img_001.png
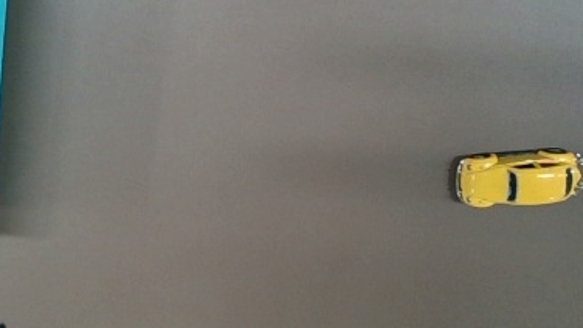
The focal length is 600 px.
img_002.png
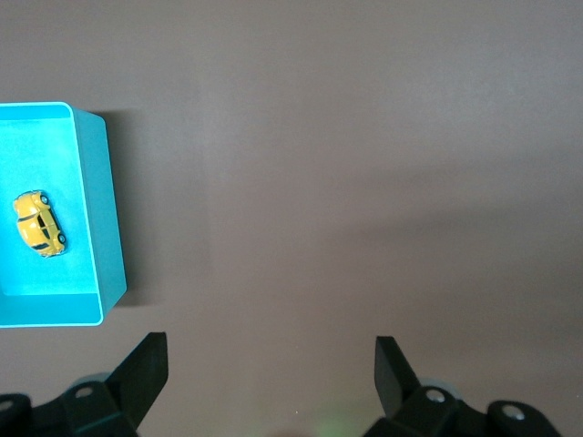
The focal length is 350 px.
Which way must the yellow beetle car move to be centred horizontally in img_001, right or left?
Left
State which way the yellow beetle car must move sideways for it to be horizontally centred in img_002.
Right
